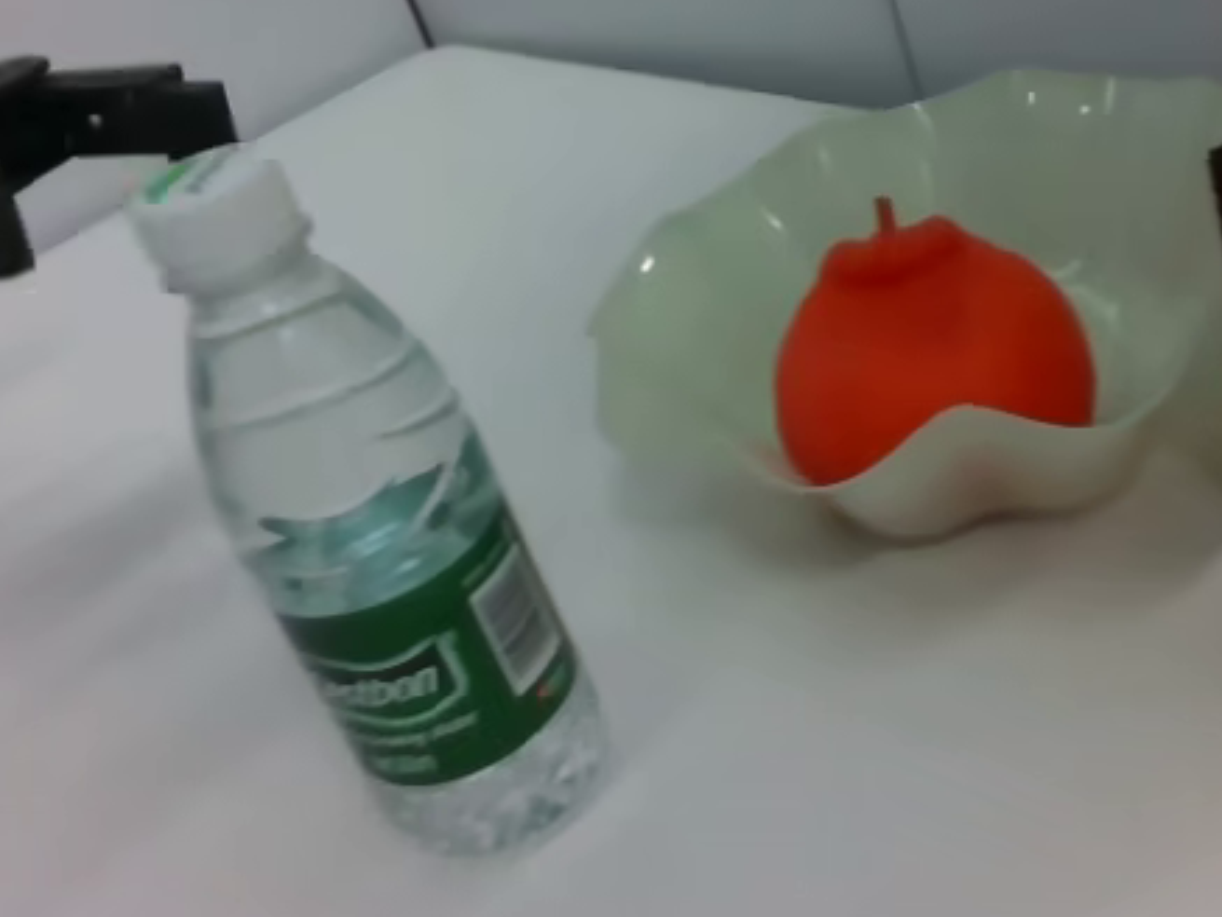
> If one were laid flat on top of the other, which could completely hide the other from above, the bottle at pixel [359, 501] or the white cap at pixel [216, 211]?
the bottle
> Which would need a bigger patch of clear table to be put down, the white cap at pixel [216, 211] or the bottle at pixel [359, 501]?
the bottle
